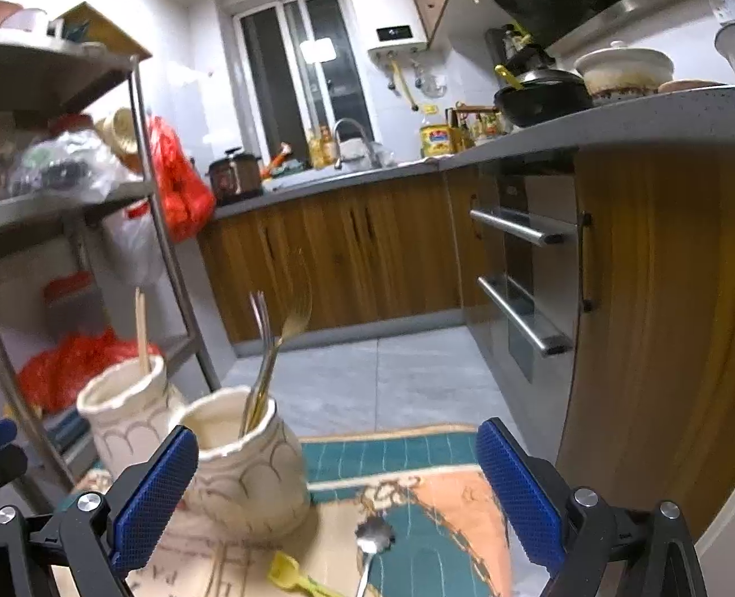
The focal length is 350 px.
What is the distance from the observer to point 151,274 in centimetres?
102.4

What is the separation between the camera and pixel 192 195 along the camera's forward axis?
1303mm

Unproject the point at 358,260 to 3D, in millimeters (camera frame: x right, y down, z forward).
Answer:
(-39, -171, 1575)

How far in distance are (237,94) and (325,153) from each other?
68.3cm

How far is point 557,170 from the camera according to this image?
493mm

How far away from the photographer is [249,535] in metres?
0.20

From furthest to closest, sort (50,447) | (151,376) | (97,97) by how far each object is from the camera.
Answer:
(97,97), (50,447), (151,376)

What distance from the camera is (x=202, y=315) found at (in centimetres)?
153.2

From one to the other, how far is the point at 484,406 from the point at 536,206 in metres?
0.72

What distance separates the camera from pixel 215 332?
5.311ft

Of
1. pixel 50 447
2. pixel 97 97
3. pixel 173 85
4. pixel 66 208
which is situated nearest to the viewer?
pixel 50 447

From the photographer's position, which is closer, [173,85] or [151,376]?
[151,376]

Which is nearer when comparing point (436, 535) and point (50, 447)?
point (436, 535)

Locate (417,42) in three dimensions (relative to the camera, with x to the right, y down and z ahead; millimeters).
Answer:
(311, -1448, 1560)

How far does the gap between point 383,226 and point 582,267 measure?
3.675 ft

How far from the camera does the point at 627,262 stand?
13.59 inches

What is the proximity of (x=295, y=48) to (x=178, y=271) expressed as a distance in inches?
74.03

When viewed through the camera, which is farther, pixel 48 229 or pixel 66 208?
pixel 48 229

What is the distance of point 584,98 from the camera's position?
2.325 ft

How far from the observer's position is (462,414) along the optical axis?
1069mm

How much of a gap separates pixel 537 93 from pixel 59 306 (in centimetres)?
137.8

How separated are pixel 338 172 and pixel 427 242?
2.407 feet

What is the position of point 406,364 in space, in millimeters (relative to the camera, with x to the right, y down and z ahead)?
(164, 276, 1438)
